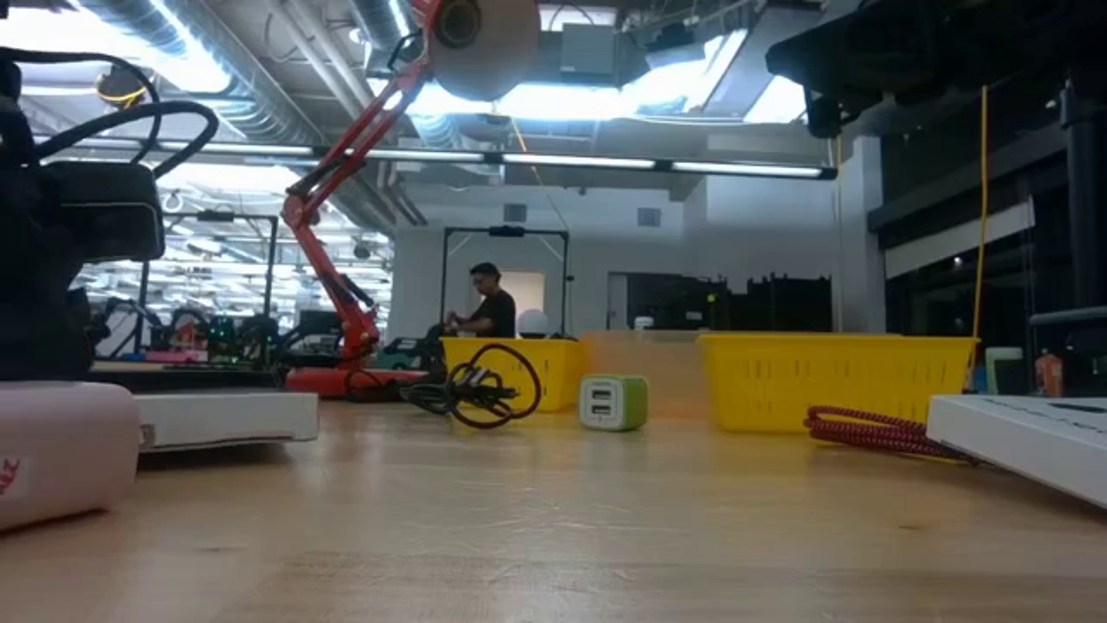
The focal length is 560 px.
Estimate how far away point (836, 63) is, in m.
0.299
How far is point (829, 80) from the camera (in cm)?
31.6
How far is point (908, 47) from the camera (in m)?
0.294
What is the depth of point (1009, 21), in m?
0.295
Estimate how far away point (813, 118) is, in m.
0.404
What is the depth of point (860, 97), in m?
0.326
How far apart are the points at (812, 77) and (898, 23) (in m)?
0.047
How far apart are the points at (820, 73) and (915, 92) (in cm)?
7.5
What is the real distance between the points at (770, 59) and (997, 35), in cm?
11.6
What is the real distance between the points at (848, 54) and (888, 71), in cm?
2.2
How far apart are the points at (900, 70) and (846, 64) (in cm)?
2.6
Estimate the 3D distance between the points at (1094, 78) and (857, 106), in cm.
14.0
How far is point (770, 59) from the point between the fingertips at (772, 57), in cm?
0.2
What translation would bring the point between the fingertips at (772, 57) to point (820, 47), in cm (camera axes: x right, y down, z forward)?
2.3, -0.2, -0.8
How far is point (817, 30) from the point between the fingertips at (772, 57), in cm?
2.5
